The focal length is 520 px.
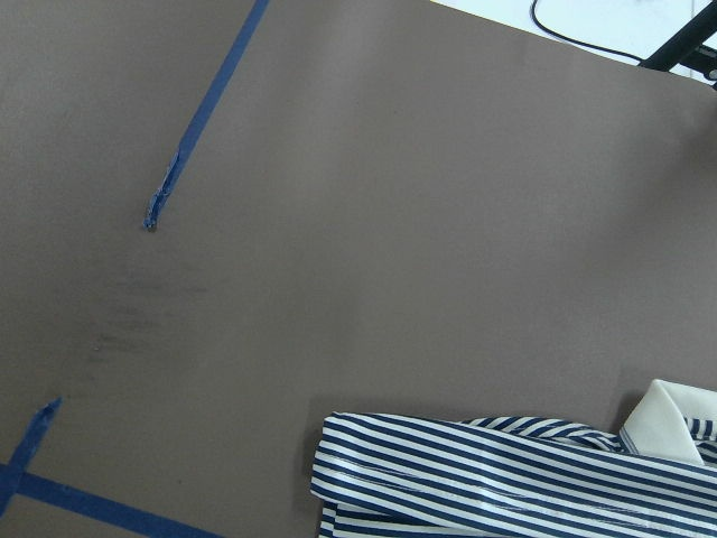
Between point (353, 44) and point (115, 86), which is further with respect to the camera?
point (353, 44)

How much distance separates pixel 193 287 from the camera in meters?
0.301

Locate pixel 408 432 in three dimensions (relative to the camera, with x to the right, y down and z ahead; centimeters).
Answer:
(2.6, 8.6, 27.9)

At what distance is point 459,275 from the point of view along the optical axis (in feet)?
1.065

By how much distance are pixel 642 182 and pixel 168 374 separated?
1.112ft

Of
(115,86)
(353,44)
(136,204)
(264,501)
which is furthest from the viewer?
(353,44)

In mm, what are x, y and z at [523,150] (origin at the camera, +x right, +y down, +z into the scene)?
(116, -86, 368)

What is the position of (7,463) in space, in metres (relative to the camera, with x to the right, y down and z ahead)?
(-0.173, 0.094, 0.255)

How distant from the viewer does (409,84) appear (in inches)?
14.90

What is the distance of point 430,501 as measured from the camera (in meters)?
0.266

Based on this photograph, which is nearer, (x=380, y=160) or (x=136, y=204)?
(x=136, y=204)

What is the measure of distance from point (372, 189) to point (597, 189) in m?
0.159

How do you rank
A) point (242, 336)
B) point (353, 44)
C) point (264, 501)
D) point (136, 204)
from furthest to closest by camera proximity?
1. point (353, 44)
2. point (136, 204)
3. point (242, 336)
4. point (264, 501)

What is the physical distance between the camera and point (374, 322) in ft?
1.005

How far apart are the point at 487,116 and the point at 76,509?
0.347m

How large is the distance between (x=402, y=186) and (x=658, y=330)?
185 millimetres

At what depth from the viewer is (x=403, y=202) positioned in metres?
0.340

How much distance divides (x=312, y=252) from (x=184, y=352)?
0.306 feet

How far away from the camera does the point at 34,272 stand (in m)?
0.293

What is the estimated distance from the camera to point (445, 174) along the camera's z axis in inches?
13.88

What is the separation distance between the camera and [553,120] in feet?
1.254

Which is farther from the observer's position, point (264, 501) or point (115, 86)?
point (115, 86)

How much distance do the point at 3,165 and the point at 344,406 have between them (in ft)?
0.827
